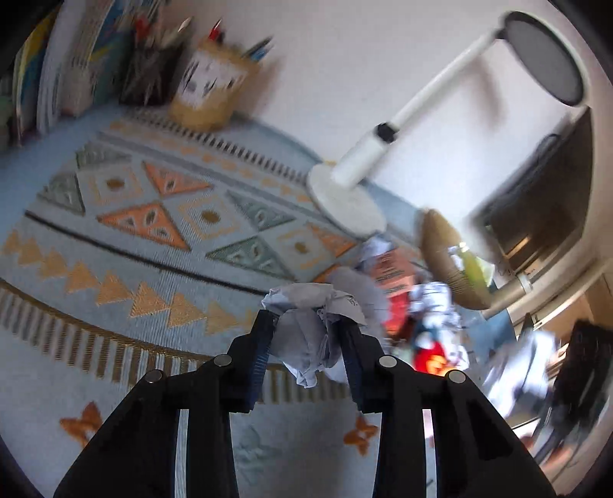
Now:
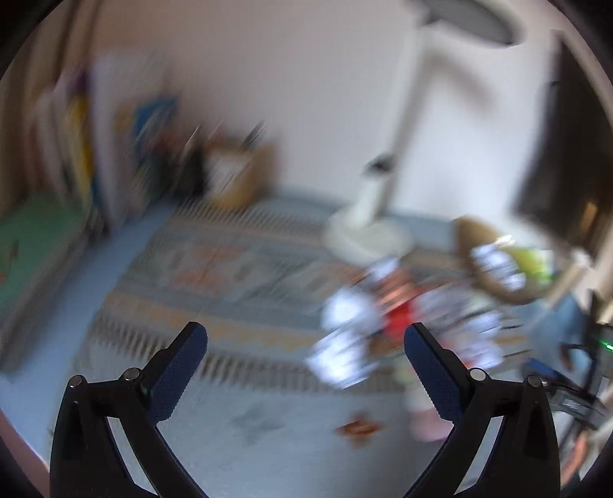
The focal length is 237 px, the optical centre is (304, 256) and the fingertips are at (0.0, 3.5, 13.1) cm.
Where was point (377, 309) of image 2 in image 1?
[381, 295]
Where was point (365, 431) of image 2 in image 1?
[367, 436]
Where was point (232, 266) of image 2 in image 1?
[193, 204]
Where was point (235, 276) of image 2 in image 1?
[198, 218]
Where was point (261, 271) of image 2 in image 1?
[232, 218]
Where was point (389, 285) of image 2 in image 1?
[388, 265]
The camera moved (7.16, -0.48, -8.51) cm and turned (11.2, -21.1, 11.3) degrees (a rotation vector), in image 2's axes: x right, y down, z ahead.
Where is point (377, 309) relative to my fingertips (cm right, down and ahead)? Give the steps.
Match in image 1: (381, 295)
Lens distortion: small
Without the rotation = (381, 295) rotated by (-11.2, 21.1, -11.3) degrees = (519, 329)
Shift in x = 519 - 377 = 142 px
Pixels from centre = 519 - 304 = 215 px
Depth = (focal length * move right - pixels from centre * move ahead) / shift = (237 * 7.16 - 215 * (-8.51)) / 142 = (1696.92 - (-1829.65)) / 142 = 3526.57 / 142 = 24.8 cm
Right of the camera ≈ 8.2 cm
Down from the camera ≈ 5.9 cm
Offset = (right, down, depth) - fingertips = (8.2, 5.9, 24.8) - (0.0, 3.5, 13.1) = (8.2, 2.4, 11.7) cm
Would closing now pinch that exact spot? no
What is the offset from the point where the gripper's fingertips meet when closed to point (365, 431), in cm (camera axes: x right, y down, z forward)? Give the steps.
Match in image 1: (367, 436)
Lens distortion: too large to triangulate
Depth ≈ 17.4 cm
Right of the camera ≈ 5.8 cm
Down from the camera ≈ 16.6 cm
Offset = (right, down, depth) - fingertips = (5.8, 16.6, 17.4) - (0.0, 3.5, 13.1) = (5.8, 13.1, 4.3) cm
Would closing now pinch that exact spot? no
